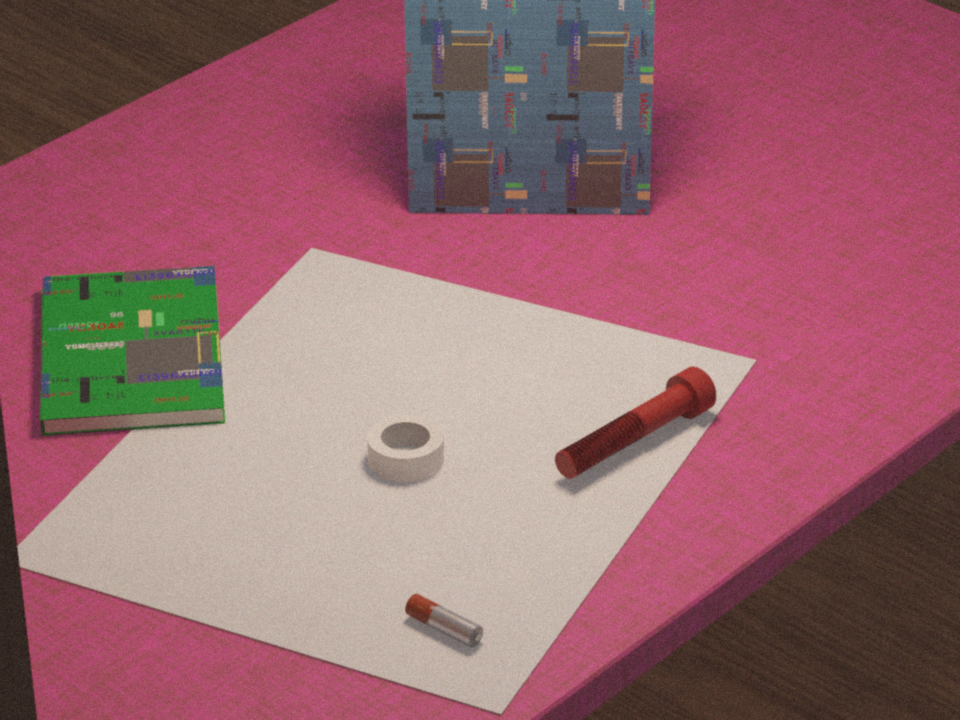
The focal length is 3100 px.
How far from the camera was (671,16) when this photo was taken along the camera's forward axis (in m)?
2.514

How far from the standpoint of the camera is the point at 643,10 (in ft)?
7.097

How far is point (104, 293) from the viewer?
2148 mm

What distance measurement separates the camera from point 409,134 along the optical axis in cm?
222.4

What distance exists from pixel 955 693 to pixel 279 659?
42.33 inches

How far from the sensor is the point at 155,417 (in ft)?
6.670

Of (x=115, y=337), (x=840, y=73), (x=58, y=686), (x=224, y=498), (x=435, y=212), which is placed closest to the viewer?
(x=58, y=686)

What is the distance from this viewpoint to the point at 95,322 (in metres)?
2.117

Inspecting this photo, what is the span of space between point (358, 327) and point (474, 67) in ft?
0.686

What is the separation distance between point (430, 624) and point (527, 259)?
42.7cm

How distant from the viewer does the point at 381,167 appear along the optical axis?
7.600 ft

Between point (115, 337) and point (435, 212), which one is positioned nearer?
point (115, 337)

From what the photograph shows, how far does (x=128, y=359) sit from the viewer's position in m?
2.080

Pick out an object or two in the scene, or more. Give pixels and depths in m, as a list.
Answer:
- bolt (640, 421): 2.001 m

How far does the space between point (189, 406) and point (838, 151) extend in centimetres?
57.9

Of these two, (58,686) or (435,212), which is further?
(435,212)

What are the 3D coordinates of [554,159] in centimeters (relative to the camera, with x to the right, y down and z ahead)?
(5.4, -14.4, 223.2)

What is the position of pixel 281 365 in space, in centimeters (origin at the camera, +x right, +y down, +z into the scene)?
(-13.4, 0.4, 209.6)
